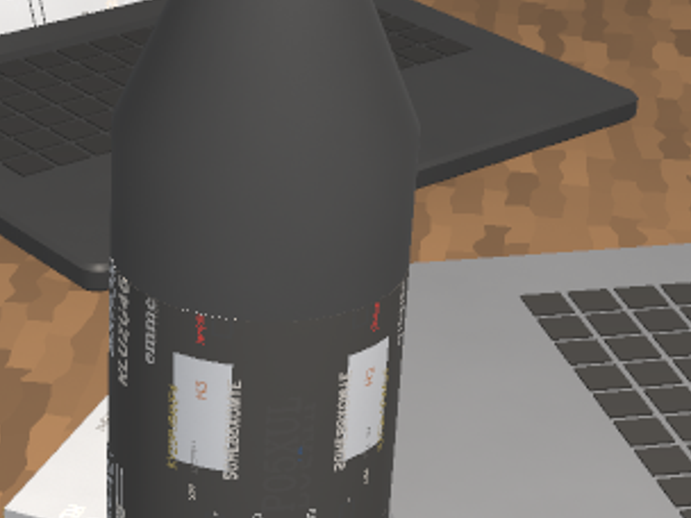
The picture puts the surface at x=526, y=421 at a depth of 77cm.
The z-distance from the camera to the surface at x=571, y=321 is 84cm.
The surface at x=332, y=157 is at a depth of 52cm.
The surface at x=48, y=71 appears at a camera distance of 103cm.
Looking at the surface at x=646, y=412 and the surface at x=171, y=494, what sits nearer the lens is the surface at x=171, y=494.
